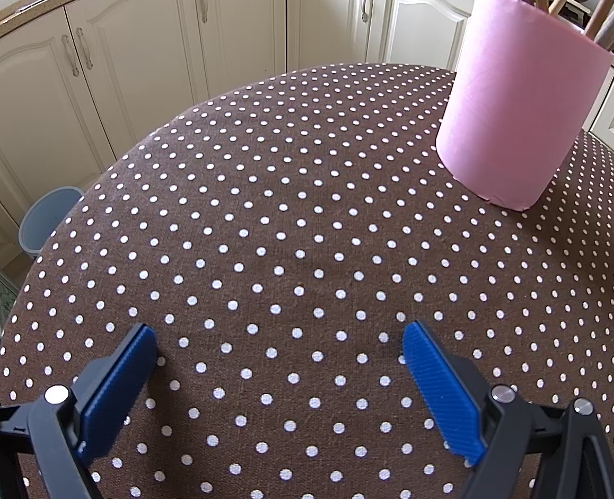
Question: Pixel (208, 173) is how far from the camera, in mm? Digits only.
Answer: 158

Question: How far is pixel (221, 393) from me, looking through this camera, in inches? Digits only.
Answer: 3.9

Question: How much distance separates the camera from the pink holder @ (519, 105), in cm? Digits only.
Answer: 11.8

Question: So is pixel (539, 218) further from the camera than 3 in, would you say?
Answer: yes

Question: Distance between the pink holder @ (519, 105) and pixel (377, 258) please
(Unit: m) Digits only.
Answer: 0.101

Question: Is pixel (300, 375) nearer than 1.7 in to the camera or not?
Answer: no

